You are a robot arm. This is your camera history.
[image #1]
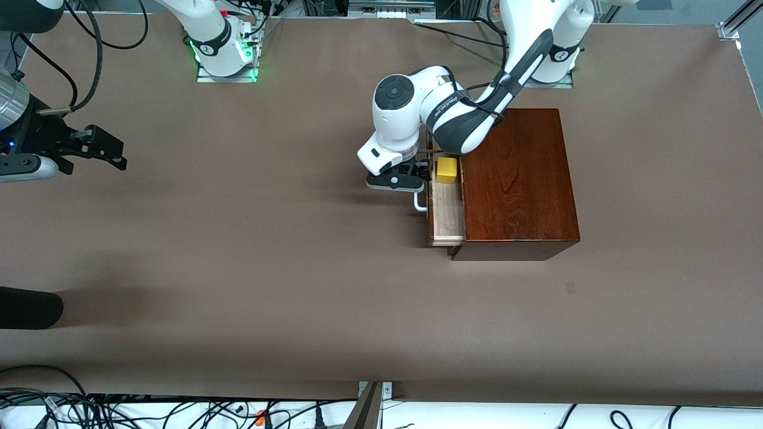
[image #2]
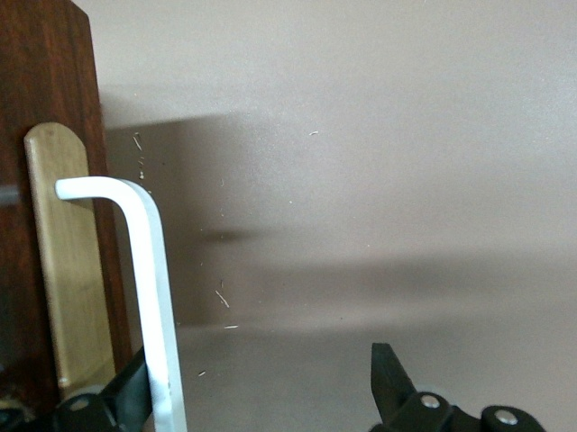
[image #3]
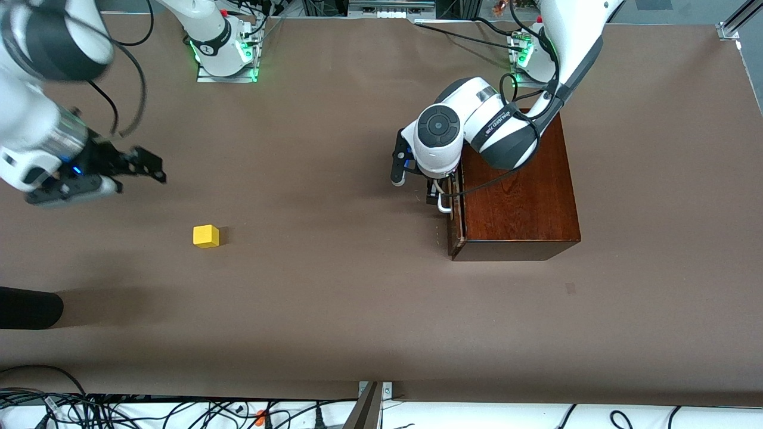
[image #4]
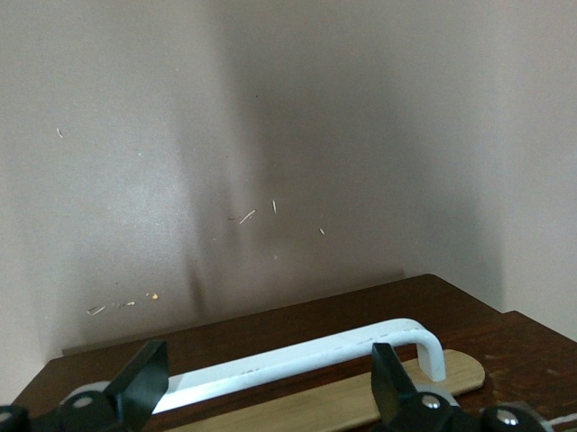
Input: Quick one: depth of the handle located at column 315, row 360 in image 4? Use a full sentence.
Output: The z-distance from the camera to the handle located at column 315, row 360 in image 4 is 161 mm.
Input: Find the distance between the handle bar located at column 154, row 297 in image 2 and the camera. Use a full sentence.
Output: Seen from the camera, the handle bar located at column 154, row 297 in image 2 lies at a depth of 127 mm.
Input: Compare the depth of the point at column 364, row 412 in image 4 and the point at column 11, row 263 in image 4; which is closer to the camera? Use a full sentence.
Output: Comparing the point at column 364, row 412 in image 4 with the point at column 11, row 263 in image 4, the nearer to the camera is the point at column 364, row 412 in image 4.
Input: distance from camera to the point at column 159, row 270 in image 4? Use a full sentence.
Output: As far as I can tell, the point at column 159, row 270 in image 4 is 282 mm from the camera.
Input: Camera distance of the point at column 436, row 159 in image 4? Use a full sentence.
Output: The photo places the point at column 436, row 159 in image 4 at a depth of 314 mm.
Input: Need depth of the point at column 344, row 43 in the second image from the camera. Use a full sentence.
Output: The range from the camera to the point at column 344, row 43 in the second image is 257 mm.
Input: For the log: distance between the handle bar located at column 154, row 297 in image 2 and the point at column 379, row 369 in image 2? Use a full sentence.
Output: The distance separating the handle bar located at column 154, row 297 in image 2 and the point at column 379, row 369 in image 2 is roughly 89 mm.
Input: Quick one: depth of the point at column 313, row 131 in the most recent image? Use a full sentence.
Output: From the lens, the point at column 313, row 131 in the most recent image is about 288 mm away.
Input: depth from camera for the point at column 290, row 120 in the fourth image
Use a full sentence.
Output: The point at column 290, row 120 in the fourth image is at a depth of 282 mm.
